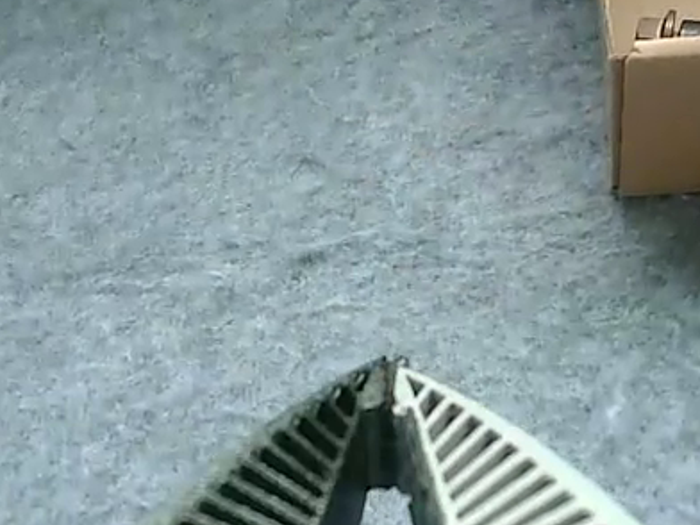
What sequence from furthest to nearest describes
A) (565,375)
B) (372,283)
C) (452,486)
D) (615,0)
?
(615,0) > (372,283) > (565,375) > (452,486)

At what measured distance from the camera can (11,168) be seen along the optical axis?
0.899ft

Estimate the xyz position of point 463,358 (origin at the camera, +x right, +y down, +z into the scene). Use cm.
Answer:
(2.8, 2.3, 19.5)

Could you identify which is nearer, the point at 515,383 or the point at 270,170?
the point at 515,383

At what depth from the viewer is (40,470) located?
0.212 m

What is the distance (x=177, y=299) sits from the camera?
22.9 cm

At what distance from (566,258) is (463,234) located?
0.094ft

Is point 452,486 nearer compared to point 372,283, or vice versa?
point 452,486

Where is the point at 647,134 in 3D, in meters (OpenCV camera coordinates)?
(0.069, -0.030, 0.182)

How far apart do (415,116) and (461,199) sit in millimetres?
35

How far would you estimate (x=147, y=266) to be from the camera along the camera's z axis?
0.237m

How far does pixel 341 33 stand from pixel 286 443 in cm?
18.6

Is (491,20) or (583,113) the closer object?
(583,113)

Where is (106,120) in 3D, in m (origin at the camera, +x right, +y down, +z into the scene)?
(-0.079, -0.047, 0.275)

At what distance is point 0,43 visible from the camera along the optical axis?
1.024ft

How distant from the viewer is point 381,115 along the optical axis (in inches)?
9.59

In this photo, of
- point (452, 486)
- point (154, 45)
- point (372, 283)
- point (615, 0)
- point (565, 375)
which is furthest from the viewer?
point (154, 45)

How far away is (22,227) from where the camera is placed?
0.259m

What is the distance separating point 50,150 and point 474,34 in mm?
142

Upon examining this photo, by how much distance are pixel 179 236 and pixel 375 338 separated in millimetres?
71

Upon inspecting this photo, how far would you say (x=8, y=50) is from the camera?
30.8cm

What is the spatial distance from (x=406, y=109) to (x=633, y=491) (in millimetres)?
128

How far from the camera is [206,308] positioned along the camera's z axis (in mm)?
224
